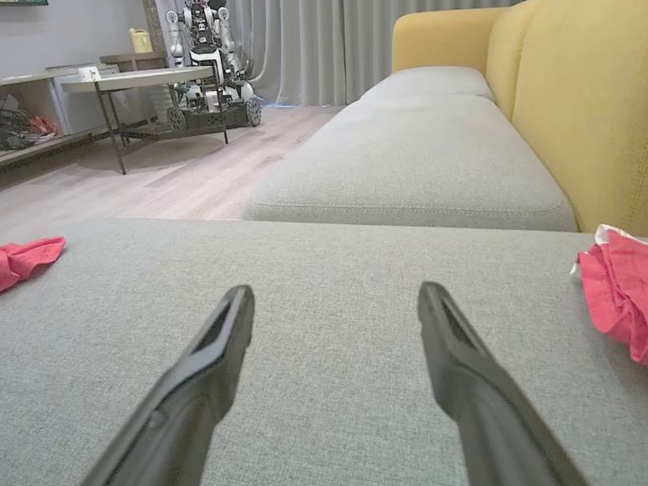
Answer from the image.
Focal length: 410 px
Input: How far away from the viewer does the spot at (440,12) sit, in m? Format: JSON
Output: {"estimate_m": 2.42}
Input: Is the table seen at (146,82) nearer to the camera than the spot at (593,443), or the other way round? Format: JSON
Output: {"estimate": "spot at (593,443)"}
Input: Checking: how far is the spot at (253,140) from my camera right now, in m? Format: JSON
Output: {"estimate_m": 2.54}
